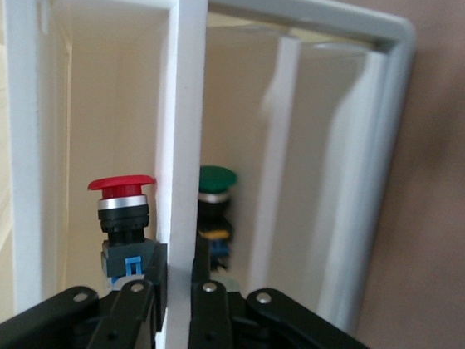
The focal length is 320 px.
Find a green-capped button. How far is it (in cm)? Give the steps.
Pixel: (217, 184)
Edge pixels: (218, 166), (218, 194)
Size in pixels = 194 − 166 = 28 px
Physical size ≈ 2.2 cm
Depth = focal length × physical size / size in pixels = 320 × 2.2 / 28 = 25.1 cm
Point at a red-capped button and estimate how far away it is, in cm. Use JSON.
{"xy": [123, 200], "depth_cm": 15.6}
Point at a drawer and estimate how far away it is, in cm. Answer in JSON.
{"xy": [183, 116], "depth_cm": 13.4}
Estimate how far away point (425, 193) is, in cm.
19.5
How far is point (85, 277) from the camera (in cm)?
31.3
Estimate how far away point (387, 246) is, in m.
0.218
